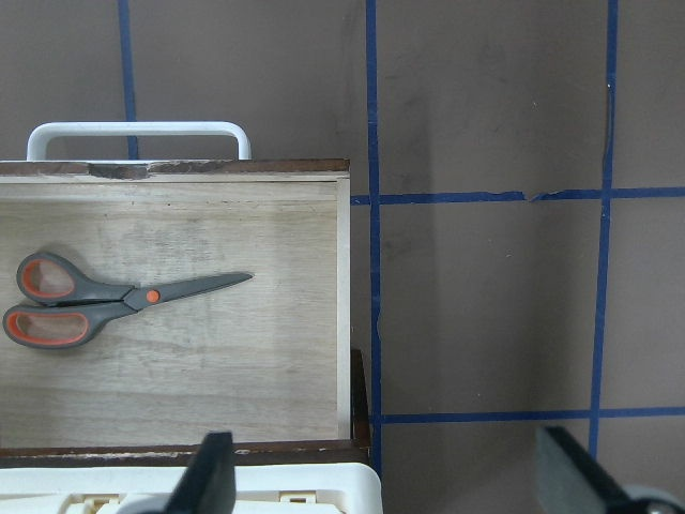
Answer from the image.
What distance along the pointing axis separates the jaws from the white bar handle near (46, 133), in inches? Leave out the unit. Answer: 8.7
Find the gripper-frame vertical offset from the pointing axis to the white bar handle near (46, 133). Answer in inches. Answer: up by 5.2
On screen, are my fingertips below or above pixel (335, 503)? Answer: Above
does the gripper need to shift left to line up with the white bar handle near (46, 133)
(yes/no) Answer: Yes
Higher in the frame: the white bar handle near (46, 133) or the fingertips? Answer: The white bar handle near (46, 133)
